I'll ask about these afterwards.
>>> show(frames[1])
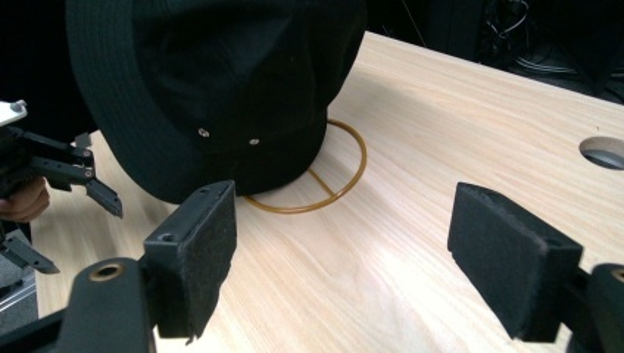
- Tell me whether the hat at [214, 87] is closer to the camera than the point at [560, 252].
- No.
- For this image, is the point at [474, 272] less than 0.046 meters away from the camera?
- No.
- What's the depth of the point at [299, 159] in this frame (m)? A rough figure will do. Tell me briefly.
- 0.35 meters or so.
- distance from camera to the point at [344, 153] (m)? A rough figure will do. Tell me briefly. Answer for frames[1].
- Maybe 0.38 meters.
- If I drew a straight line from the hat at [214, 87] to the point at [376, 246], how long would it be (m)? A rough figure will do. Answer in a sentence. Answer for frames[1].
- My estimate is 0.19 meters.
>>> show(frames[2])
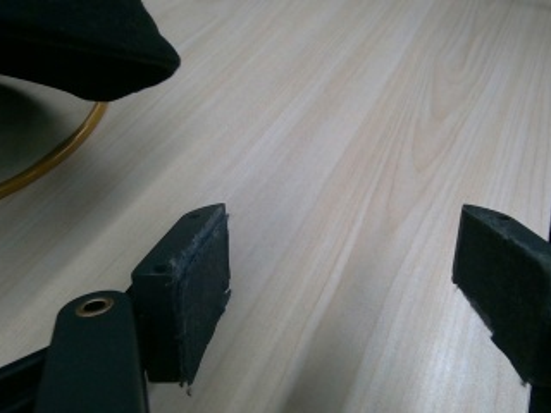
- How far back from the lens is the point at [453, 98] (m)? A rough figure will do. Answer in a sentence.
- The camera is 0.22 meters from the point at [453, 98].
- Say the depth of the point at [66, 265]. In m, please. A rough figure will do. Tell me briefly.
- Roughly 0.16 meters.
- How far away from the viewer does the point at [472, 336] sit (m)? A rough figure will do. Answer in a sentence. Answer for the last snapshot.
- That's 0.14 meters.
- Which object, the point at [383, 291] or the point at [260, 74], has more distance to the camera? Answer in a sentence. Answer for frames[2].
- The point at [260, 74] is deeper.
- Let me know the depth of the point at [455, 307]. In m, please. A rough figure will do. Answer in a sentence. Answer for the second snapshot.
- Its depth is about 0.15 meters.
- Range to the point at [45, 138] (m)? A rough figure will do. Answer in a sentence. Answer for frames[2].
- Its depth is about 0.19 meters.
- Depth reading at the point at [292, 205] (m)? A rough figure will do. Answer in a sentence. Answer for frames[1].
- Its depth is about 0.34 meters.
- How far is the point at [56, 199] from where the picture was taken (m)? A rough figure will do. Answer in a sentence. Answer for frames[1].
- Its depth is about 0.42 meters.
